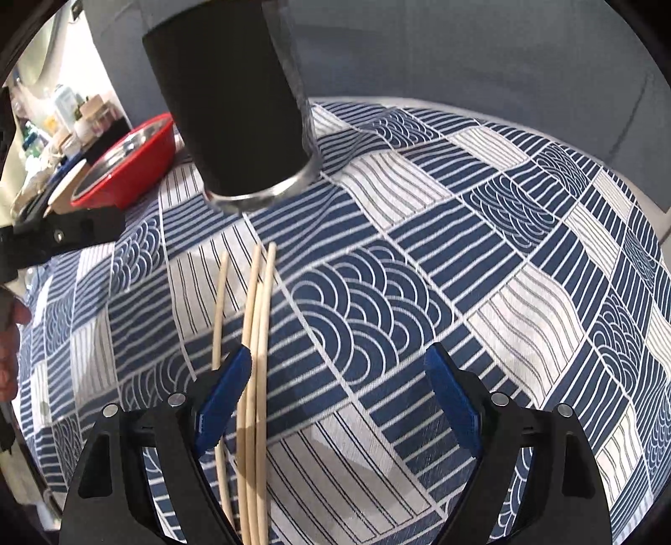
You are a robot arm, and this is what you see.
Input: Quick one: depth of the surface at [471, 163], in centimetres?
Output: Its depth is about 20.1 cm.
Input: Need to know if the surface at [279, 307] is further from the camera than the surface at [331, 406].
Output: Yes.
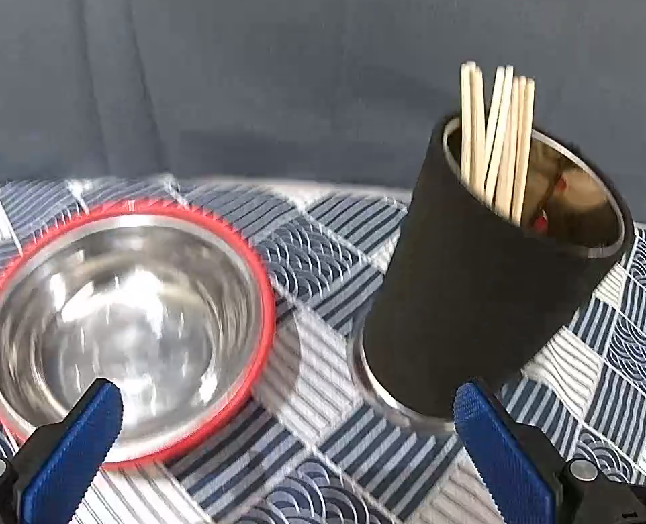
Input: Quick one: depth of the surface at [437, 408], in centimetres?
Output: Its depth is about 23.1 cm.
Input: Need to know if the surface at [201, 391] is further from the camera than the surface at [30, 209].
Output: No.
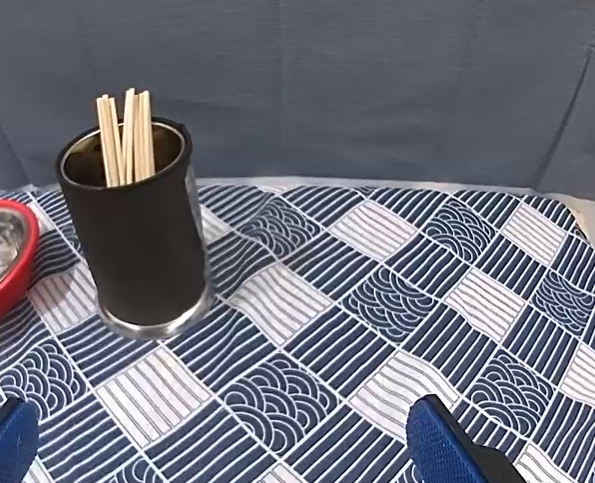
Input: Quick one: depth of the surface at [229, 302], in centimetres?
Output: Its depth is about 42.4 cm.
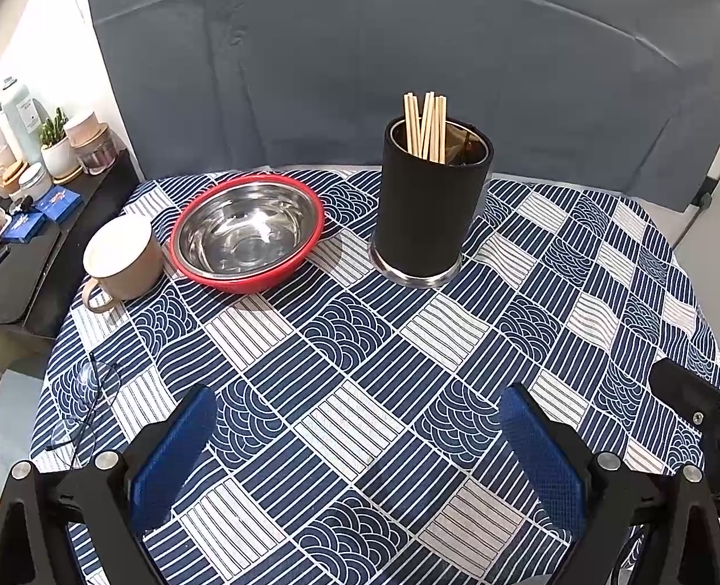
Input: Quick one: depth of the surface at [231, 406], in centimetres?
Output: Its depth is about 30.9 cm.
